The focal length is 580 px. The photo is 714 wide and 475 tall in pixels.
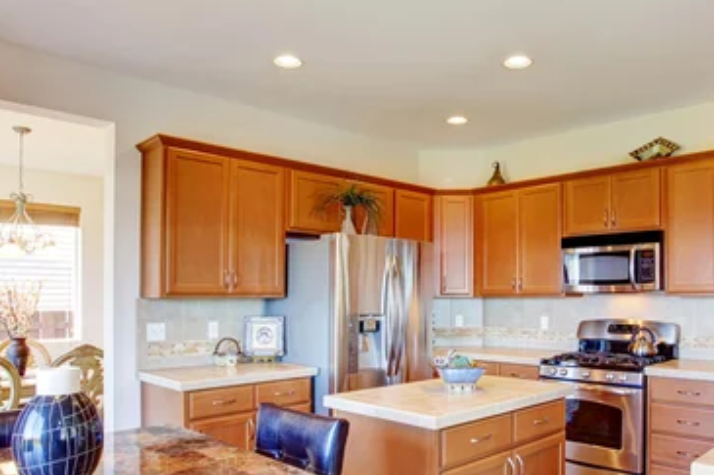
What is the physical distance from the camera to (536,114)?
14.1 ft

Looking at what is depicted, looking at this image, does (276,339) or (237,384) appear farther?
(276,339)

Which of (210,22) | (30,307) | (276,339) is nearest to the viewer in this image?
(210,22)

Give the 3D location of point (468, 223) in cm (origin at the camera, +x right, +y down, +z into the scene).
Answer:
(97, -11, 500)

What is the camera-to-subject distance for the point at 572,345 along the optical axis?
4545 mm

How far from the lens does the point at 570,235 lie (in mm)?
4314

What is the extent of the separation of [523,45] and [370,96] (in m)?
1.21

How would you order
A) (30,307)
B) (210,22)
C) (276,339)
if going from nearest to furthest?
1. (210,22)
2. (276,339)
3. (30,307)

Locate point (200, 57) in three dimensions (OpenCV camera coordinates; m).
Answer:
(-0.86, -1.00, 3.56)

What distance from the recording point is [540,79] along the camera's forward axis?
362cm

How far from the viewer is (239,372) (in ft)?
11.9

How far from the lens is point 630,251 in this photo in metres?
3.93

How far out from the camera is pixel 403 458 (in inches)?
88.5

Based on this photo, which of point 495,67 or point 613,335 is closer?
point 495,67

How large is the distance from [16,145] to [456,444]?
16.8 ft

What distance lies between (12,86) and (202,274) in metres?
1.38

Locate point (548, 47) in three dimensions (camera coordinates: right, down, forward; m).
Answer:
(1.04, -1.02, 3.16)

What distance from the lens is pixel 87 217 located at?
7.01 meters

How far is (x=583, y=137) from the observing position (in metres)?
4.64

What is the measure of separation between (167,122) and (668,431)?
376 centimetres

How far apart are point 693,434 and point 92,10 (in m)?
3.98

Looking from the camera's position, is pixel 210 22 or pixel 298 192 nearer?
pixel 210 22

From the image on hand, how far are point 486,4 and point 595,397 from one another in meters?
2.54
